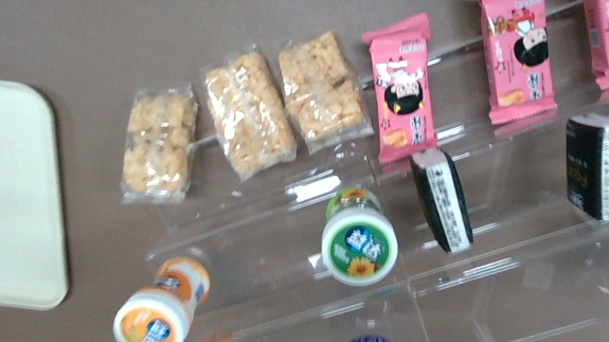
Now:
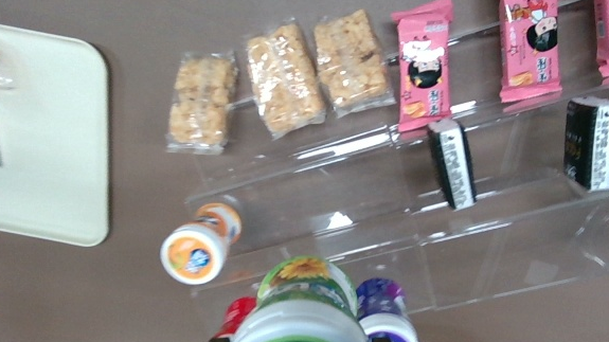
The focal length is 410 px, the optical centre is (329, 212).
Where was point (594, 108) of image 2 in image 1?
[599, 129]
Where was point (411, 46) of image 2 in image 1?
[386, 68]
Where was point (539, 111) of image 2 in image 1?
[534, 132]
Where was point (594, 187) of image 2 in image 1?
[606, 218]
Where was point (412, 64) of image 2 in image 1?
[389, 89]
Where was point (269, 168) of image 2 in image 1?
[241, 210]
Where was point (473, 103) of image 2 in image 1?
[460, 127]
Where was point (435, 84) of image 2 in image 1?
[417, 109]
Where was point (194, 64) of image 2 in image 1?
[148, 102]
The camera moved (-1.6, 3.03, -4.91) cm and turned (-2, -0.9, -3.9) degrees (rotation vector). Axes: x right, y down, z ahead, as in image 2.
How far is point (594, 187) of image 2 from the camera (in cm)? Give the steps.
Match in image 1: (606, 218)
Lens distortion: small
With the camera's turn undone = (606, 218) rotated by (2, 0.9, 3.9) degrees = (615, 223)
Parallax in y = 223 − 187 = 36 px
Pixels from centre = 223 − 212 = 11 px
Depth = (focal length × move down − pixels from centre × move ahead) ÷ parallax = (410 × 3.03 − 11 × (-4.91)) ÷ 36 = (1242.3 − (-54.01)) ÷ 36 = 1296.31 ÷ 36 = 36.0 cm
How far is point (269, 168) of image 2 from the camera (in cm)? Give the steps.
Match in image 1: (241, 210)
Lens distortion: small
With the camera's turn undone = (241, 210) rotated by (2, 0.9, 3.9) degrees = (248, 190)
Parallax in y = 190 − 168 = 22 px
Pixels from centre = 190 − 212 = -22 px
Depth = (focal length × move down − pixels from centre × move ahead) ÷ parallax = (410 × 3.03 − (-22) × (-4.91)) ÷ 22 = (1242.3 − 108.02) ÷ 22 = 1134.28 ÷ 22 = 51.6 cm
